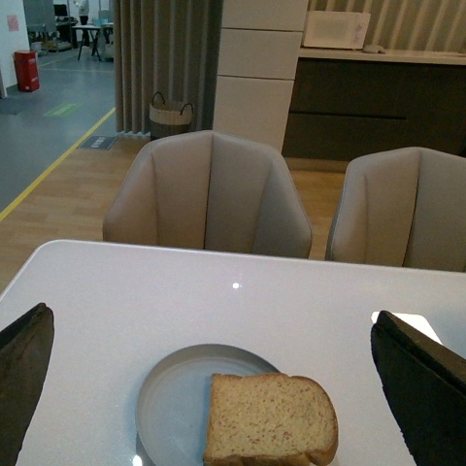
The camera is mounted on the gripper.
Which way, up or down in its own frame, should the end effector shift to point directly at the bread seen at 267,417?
Move down.

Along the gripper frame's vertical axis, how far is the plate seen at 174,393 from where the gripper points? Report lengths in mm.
It's 347 mm down.

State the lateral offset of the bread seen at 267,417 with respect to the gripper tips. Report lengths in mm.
Probably 94 mm to the right.

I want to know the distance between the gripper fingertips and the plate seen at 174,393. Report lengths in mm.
428 mm from the fingertips.

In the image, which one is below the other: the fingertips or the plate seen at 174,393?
In the image, the plate seen at 174,393 is below the fingertips.

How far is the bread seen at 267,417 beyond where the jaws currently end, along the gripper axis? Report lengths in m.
Looks like 0.194 m.

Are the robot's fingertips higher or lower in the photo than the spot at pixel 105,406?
The robot's fingertips are higher in the photo.

